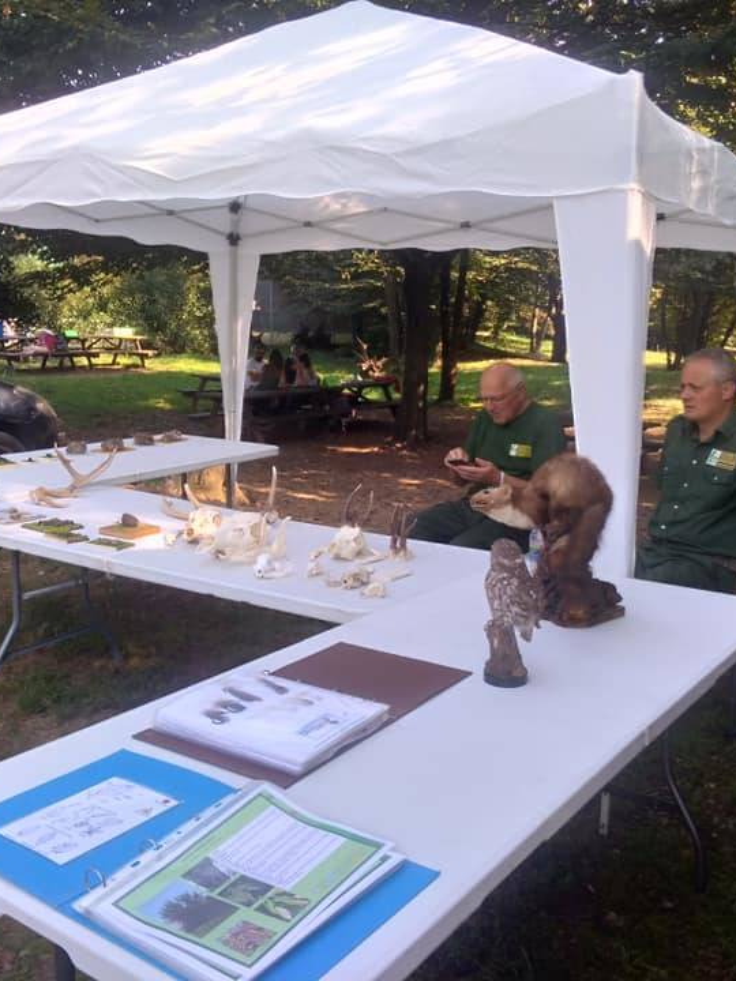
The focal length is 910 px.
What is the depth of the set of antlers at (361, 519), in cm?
309.8
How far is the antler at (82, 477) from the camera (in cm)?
415.2
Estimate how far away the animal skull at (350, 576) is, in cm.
279.9
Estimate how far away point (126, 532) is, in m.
3.359
